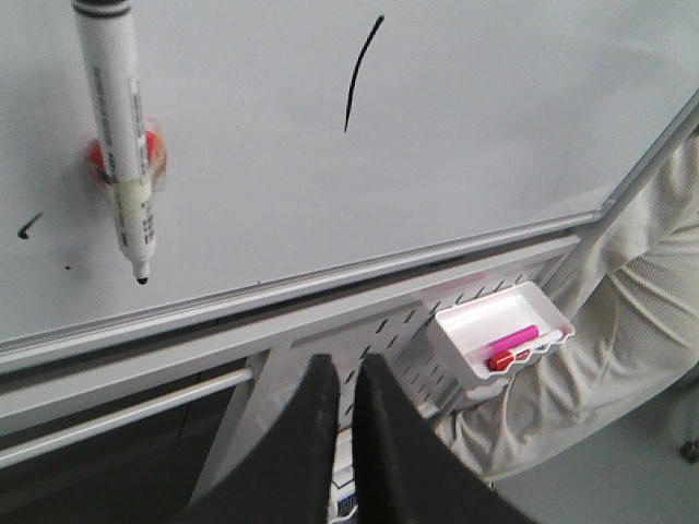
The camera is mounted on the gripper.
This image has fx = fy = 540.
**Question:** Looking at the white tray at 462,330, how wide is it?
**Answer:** Roughly 100 millimetres.

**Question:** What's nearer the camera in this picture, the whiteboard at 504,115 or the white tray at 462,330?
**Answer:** The whiteboard.

